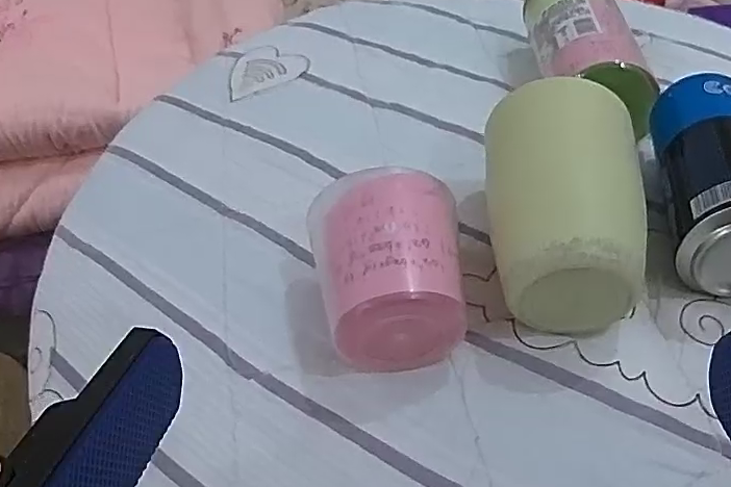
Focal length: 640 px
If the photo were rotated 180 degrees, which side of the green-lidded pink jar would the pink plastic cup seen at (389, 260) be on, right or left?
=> right
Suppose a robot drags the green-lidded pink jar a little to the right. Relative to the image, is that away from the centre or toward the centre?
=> away from the centre
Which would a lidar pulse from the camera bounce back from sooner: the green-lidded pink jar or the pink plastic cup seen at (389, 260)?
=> the pink plastic cup
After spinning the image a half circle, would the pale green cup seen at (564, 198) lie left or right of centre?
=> left
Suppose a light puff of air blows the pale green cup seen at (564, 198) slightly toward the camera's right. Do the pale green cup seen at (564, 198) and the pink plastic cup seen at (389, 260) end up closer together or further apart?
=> further apart
